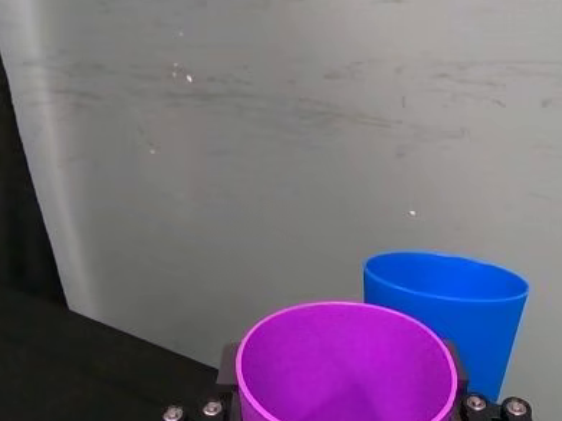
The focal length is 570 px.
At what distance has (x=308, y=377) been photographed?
0.168m

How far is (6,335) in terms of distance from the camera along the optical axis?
52.4 centimetres

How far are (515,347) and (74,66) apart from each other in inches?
29.09

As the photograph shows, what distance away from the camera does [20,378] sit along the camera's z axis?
464 millimetres

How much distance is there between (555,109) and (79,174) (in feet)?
2.439

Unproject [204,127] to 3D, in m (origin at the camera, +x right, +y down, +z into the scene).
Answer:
(-0.104, -0.115, 0.776)

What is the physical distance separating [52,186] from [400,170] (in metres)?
0.636

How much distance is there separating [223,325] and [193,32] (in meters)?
0.446

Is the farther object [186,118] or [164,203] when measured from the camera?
[164,203]

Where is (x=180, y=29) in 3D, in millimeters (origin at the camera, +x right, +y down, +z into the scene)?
(-133, -241, 742)

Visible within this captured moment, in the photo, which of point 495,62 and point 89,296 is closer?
point 495,62

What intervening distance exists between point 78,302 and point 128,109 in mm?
425

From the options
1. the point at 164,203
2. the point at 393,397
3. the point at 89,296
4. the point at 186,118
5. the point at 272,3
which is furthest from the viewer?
the point at 89,296

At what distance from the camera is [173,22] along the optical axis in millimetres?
744

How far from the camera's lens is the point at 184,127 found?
0.796 meters

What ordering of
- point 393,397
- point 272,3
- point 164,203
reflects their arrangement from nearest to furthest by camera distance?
1. point 393,397
2. point 272,3
3. point 164,203

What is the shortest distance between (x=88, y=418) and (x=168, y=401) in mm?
57

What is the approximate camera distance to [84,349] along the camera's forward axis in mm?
498

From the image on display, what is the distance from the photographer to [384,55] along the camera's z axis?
0.605m

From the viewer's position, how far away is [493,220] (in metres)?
0.603

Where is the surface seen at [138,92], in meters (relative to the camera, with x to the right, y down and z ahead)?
(-0.207, -0.172, 0.822)

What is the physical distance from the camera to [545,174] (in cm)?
55.8

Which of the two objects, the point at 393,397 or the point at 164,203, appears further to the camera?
the point at 164,203
